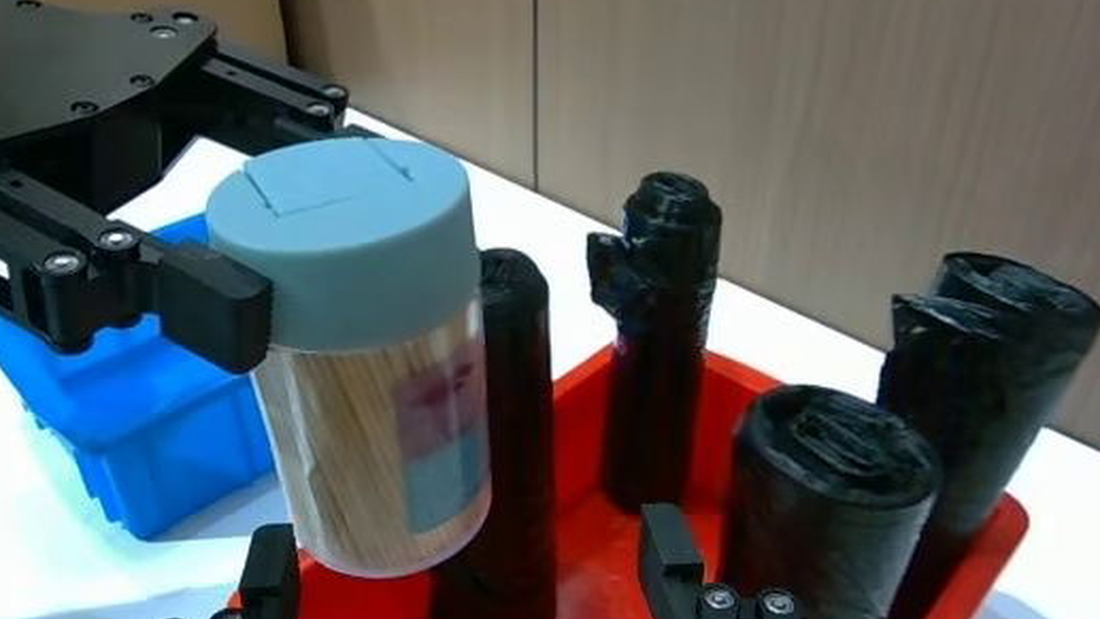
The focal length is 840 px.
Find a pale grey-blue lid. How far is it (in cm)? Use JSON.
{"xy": [356, 224], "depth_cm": 14.1}
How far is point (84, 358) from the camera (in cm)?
51.4
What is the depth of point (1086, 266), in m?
0.403
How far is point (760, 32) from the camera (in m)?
0.501
